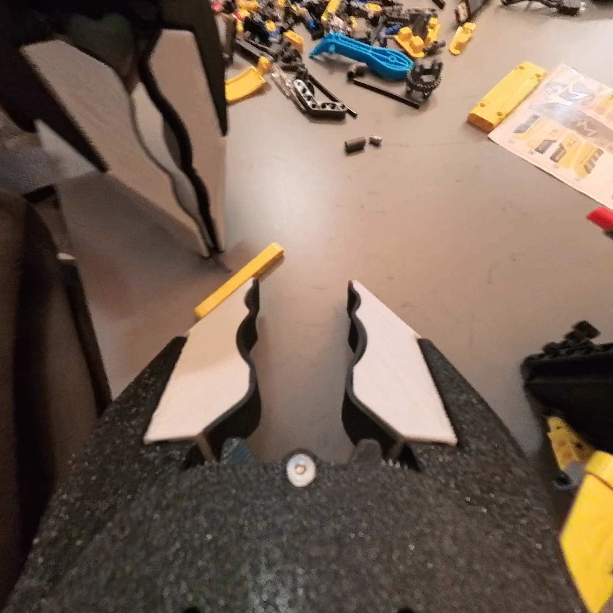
Say whether pixel column 253, row 276 is located less than 7 cm from the camera that shot this.
no
Say whether pixel column 455, row 377 is located less than 10 cm from the camera that shot this.
yes
Say whether pixel column 326, row 107 is located less than 48 cm from the camera that shot this.
yes
